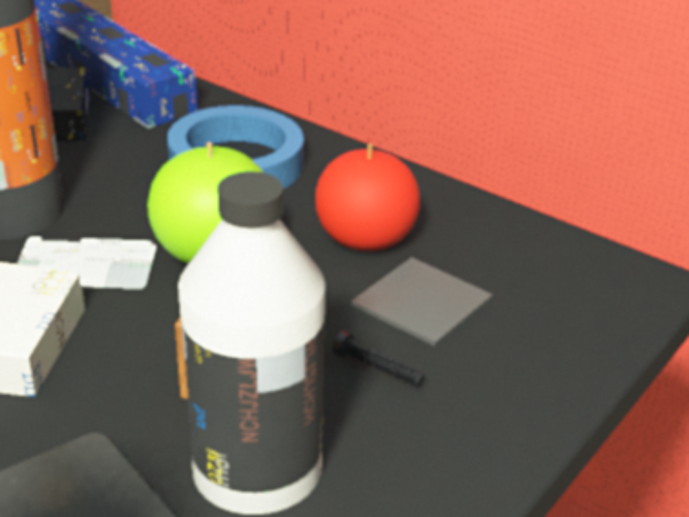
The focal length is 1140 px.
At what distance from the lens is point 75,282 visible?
0.727 metres

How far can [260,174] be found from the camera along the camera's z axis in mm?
543

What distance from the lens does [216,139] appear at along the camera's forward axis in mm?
936

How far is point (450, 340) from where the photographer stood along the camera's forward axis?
0.732m

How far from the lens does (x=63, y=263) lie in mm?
789

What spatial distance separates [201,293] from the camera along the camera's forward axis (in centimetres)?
54.2

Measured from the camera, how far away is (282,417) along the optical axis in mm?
571

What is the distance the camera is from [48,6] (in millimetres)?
1049
